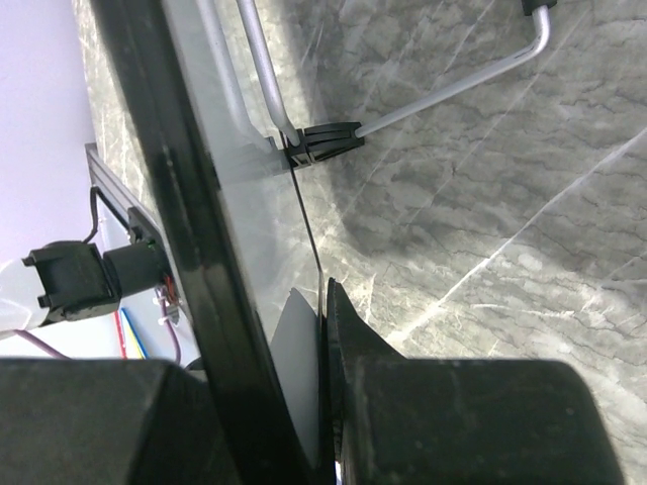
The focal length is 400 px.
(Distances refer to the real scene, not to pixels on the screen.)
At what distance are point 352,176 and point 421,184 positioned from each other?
0.158 ft

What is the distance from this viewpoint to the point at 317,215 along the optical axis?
10.64 inches

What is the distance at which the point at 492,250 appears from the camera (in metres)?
0.184

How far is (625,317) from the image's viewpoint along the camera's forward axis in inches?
5.94

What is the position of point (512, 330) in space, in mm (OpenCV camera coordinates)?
(86, 43, 188)

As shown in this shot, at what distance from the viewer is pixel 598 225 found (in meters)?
0.149

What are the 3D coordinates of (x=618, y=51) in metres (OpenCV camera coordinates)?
(0.095, -0.063, 0.131)

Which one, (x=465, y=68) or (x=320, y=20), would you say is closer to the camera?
(x=465, y=68)

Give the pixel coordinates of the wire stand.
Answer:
(455, 86)

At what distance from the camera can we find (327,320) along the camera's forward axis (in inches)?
4.03

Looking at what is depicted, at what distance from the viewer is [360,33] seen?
20.4 cm

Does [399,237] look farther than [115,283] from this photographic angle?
No

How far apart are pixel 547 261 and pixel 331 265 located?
142mm

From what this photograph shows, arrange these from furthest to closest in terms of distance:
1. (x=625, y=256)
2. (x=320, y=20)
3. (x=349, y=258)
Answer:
(x=349, y=258), (x=320, y=20), (x=625, y=256)

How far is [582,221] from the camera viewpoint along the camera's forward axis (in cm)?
15.3

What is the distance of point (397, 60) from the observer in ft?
0.631

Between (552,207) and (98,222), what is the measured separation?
78.5 centimetres

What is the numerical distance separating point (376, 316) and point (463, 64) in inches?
6.05
